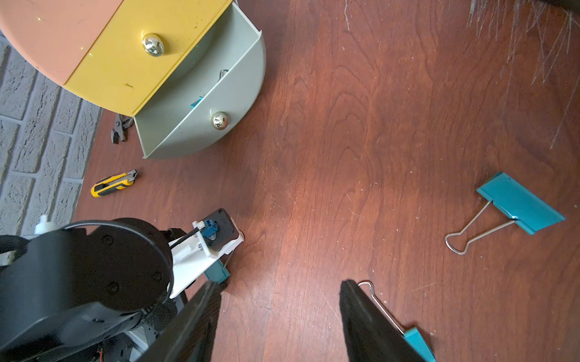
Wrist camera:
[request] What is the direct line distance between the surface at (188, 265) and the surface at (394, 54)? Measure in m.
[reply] 0.344 metres.
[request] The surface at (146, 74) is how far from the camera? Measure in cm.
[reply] 27.0 centimetres.
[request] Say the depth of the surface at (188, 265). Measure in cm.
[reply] 22.4 centimetres.
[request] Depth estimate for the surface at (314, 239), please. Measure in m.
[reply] 0.264 metres.
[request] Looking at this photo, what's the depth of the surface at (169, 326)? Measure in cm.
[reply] 6.1 centimetres.
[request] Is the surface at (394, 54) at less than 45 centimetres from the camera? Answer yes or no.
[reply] Yes.
